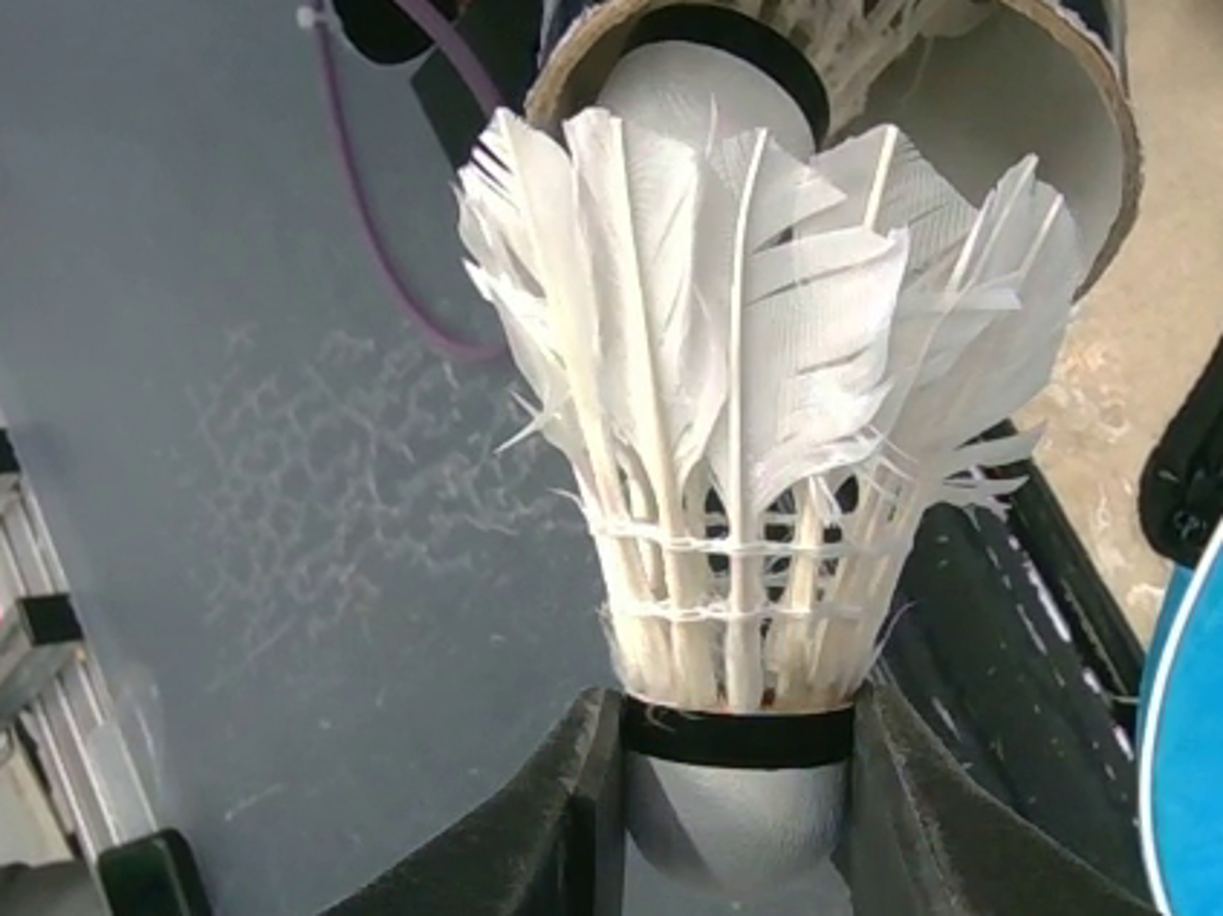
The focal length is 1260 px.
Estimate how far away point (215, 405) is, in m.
0.595
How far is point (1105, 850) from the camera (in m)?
0.370
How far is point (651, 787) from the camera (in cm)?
13.3
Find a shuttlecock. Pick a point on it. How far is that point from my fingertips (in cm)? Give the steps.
Where the fingertips would meet: pixel (741, 703), depth ≈ 15.0 cm
Shuttlecock: pixel (787, 322), depth ≈ 11.4 cm
Ahead = object depth − fingertip depth = 11.4 − 15.0 = -3.6 cm
Right of the fingertips ≈ 0.5 cm
Down from the fingertips ≈ -3.8 cm
Total distance = √(ahead² + right² + down²) = √((-3.6)² + 0.5² + (-3.8)²) = 5.3 cm
